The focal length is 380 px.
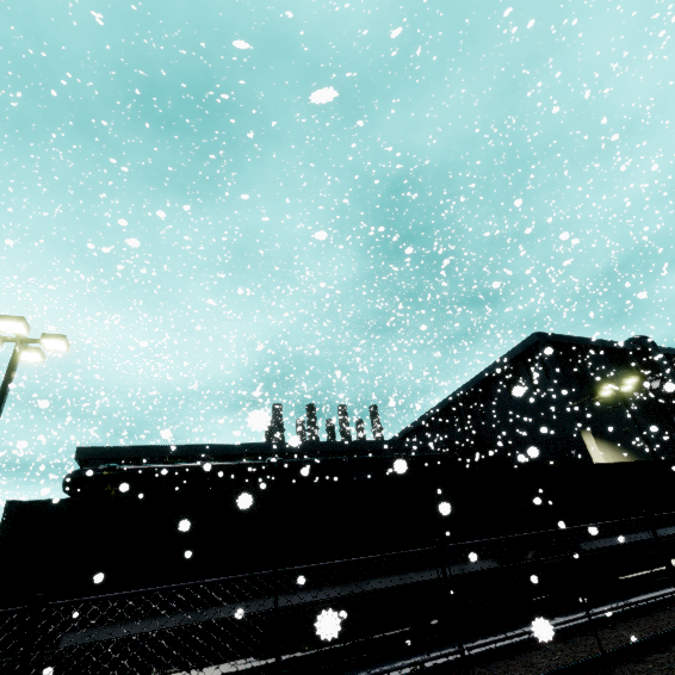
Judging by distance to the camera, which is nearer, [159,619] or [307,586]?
[159,619]

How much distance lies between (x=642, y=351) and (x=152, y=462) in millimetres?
40187

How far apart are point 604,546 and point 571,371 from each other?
66.8ft

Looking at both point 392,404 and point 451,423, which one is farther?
point 451,423

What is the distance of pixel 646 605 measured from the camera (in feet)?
29.3

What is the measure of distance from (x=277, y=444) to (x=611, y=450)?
23594 mm

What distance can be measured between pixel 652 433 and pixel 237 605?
3352 cm

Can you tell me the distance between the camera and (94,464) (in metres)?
23.6

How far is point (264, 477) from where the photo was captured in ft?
86.7

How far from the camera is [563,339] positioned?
29.3 m

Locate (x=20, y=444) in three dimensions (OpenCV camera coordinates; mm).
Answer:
(-6291, 2163, 7802)

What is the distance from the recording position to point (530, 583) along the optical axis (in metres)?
12.7

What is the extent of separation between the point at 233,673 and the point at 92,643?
3896 mm

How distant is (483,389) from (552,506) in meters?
23.6

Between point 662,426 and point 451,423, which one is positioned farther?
point 451,423

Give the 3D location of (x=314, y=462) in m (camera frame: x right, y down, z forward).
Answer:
(-1.56, 8.98, 27.01)

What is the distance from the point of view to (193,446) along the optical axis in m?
25.6

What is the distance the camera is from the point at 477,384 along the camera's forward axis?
34.3 meters

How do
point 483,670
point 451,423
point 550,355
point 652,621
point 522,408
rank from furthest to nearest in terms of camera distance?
point 451,423 > point 522,408 > point 550,355 > point 652,621 > point 483,670

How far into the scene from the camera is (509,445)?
31283 mm

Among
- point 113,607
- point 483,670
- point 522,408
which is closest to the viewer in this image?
point 483,670

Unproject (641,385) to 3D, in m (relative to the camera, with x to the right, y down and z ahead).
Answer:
(25.41, 4.13, 30.76)

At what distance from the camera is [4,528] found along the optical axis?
760 cm
